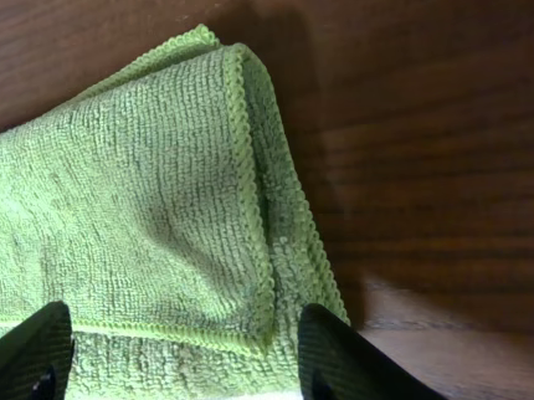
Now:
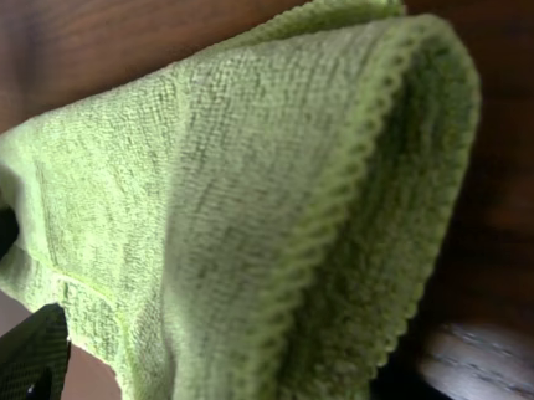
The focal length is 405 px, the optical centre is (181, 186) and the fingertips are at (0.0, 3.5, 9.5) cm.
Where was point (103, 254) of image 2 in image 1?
[9, 282]
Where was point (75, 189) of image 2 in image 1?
out of view
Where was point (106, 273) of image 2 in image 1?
[15, 299]
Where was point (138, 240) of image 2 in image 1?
[57, 248]
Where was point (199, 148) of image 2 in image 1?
[128, 154]
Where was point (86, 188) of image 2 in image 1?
out of view
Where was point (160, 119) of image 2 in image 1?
[56, 145]
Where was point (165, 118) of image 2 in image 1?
[60, 144]
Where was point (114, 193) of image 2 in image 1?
[22, 216]
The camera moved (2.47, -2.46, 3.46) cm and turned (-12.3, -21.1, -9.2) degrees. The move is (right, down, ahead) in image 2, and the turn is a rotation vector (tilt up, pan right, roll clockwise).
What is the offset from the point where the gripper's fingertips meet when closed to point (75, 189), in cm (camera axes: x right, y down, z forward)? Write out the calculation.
In image 1: out of view, so can't triangulate
Estimated depth ~ 16.8 cm
Right of the camera = (x - centre x) * depth / focal length = (75 - 181) * 16.8 / 405 = -4.4 cm
Down from the camera = (y - centre y) * depth / focal length = (189 - 186) * 16.8 / 405 = 0.1 cm
From the fingertips = (right, down, depth) - fingertips = (-4.4, 0.1, 16.8) - (0.0, 3.5, 9.5) = (-4.4, -3.4, 7.3) cm
Between the fingers? no
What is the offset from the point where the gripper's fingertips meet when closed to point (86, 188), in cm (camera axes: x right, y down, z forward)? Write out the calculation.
In image 1: out of view, so can't triangulate
Estimated depth ~ 15.9 cm
Right of the camera = (x - centre x) * depth / focal length = (86 - 181) * 15.9 / 405 = -3.7 cm
Down from the camera = (y - centre y) * depth / focal length = (188 - 186) * 15.9 / 405 = 0.1 cm
From the fingertips = (right, down, depth) - fingertips = (-3.7, 0.1, 15.9) - (0.0, 3.5, 9.5) = (-3.7, -3.4, 6.4) cm
Between the fingers? no
